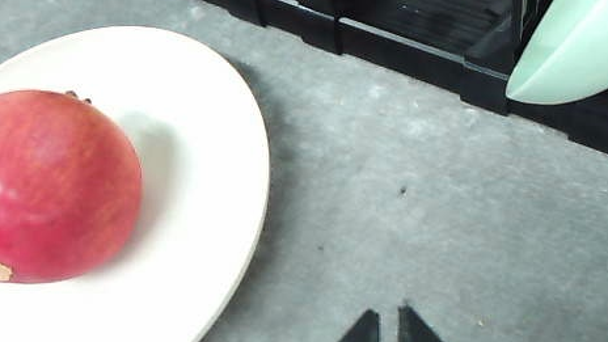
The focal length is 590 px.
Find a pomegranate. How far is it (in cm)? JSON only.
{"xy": [43, 188], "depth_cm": 21.5}
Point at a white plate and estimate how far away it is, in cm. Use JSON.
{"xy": [194, 203], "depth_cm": 27.3}
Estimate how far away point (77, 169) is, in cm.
22.5
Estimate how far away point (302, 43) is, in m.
0.307
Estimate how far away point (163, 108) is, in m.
0.303
